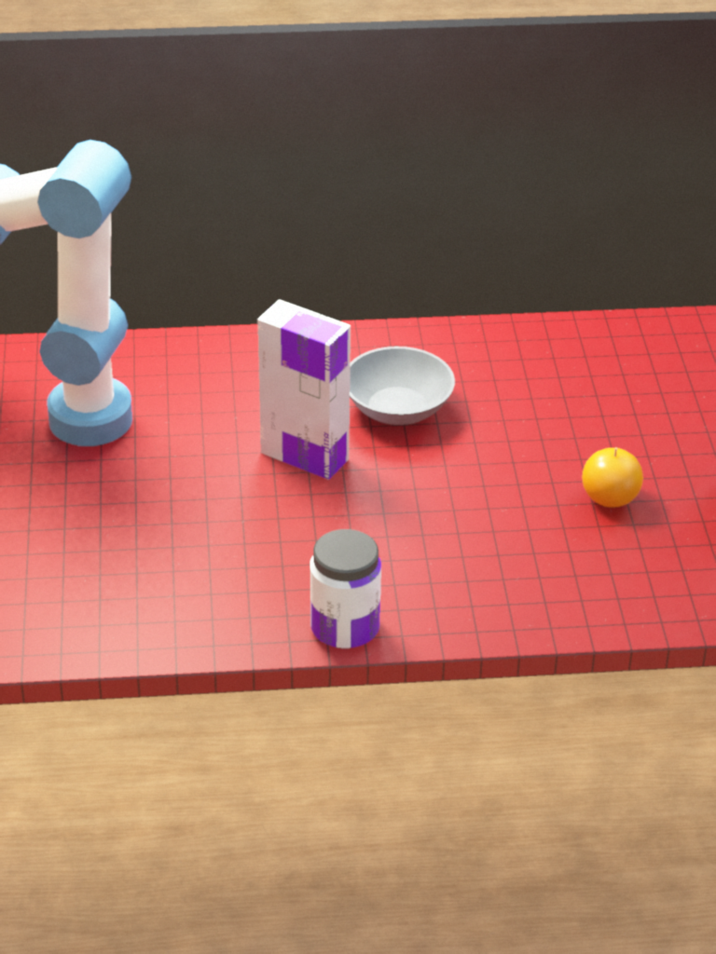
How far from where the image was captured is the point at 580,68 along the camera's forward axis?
2644mm

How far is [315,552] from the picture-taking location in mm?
2026

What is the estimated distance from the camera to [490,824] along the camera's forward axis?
2.991m

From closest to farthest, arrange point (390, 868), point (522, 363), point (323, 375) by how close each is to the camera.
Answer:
point (323, 375) < point (522, 363) < point (390, 868)

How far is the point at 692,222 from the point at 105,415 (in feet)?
3.017

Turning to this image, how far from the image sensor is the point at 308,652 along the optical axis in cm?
207.0

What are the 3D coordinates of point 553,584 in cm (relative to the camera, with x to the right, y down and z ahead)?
(19.8, 10.9, 215.0)

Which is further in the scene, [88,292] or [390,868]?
[390,868]

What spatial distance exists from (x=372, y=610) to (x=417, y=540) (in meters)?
0.167

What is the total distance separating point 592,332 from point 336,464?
1.309 feet

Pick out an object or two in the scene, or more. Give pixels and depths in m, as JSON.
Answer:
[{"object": "box", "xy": [304, 388], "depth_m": 2.213}, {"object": "jar", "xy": [345, 588], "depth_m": 2.017}]

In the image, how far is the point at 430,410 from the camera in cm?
231.0

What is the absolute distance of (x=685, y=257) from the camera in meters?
2.842

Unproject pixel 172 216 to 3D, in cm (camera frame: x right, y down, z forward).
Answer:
(-23.8, -33.6, 273.0)

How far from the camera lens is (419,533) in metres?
2.208

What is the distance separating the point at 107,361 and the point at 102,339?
0.031 meters

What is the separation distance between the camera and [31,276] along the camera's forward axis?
2.769 metres

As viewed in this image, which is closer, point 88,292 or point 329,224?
point 88,292
